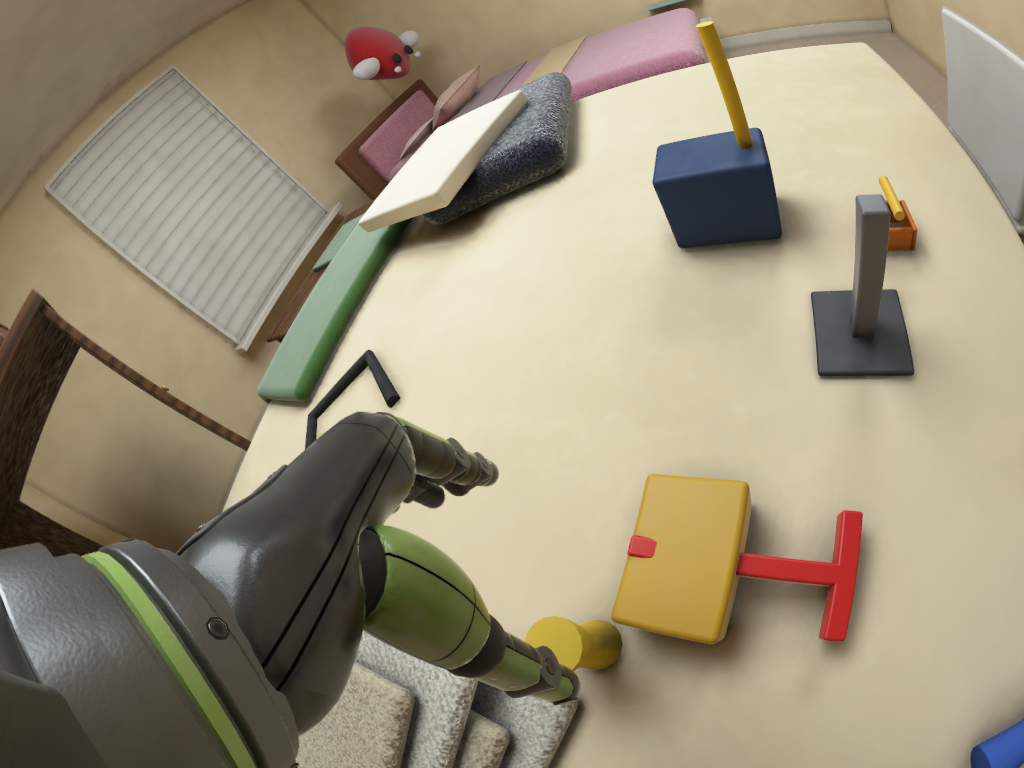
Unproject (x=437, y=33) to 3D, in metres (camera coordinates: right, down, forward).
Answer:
(-0.670, -3.152, 2.815)

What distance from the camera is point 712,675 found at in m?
0.267

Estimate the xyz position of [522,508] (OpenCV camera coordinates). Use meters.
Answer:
(0.012, 0.142, 0.466)

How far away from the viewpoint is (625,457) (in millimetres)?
429

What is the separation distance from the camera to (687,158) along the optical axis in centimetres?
43.8

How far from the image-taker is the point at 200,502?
7.684 feet

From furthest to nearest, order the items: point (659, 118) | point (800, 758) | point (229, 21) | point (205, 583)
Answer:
1. point (229, 21)
2. point (659, 118)
3. point (800, 758)
4. point (205, 583)

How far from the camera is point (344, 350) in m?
0.948

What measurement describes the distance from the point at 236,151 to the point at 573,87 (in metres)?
2.505

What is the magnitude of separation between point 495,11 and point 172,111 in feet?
8.764

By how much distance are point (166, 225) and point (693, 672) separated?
3.353 meters

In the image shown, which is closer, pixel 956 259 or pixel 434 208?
pixel 956 259

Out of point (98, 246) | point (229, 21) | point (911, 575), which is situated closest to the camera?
point (911, 575)

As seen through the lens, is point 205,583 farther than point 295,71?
No

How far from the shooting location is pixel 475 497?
0.511 metres

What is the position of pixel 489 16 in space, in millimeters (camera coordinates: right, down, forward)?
(-189, -3090, 2579)

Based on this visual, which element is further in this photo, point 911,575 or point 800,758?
point 911,575

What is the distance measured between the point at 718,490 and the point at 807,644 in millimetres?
163

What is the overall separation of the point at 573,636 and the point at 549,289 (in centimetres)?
49.9

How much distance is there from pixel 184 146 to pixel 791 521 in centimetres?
364.0

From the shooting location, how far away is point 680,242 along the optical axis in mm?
517

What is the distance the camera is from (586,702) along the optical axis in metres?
0.309

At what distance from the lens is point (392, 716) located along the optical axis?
29.0cm
